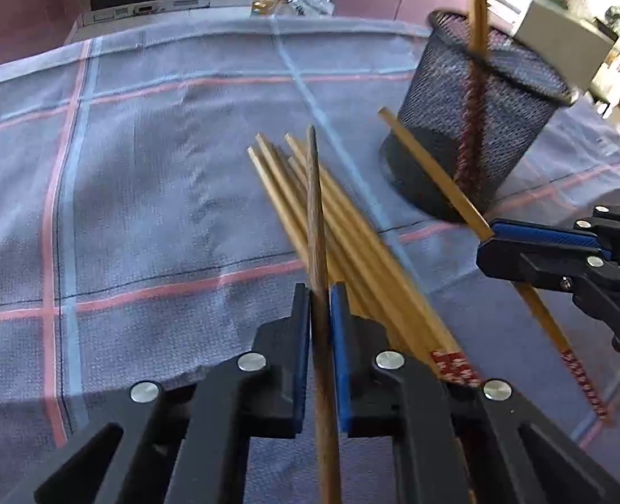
Query: Which one is more in the foreground, the spot at pixel [148, 295] or the spot at pixel [464, 161]?
Result: The spot at pixel [148, 295].
Query: Which is the more faraway one, the spot at pixel [503, 235] or the spot at pixel [287, 394]?
Result: The spot at pixel [503, 235].
Query: Work out whether the spot at pixel [33, 204] or the spot at pixel [259, 144] is the more distant one.
Result: The spot at pixel [259, 144].
Query: Range to the spot at pixel [301, 376], in inches? Roughly is fine.
Result: 3 inches.
Query: Could you tell me how far apart the spot at pixel [259, 144] and the spot at pixel [464, 161] really are, in inches? Roughly is fine.
Result: 4 inches.
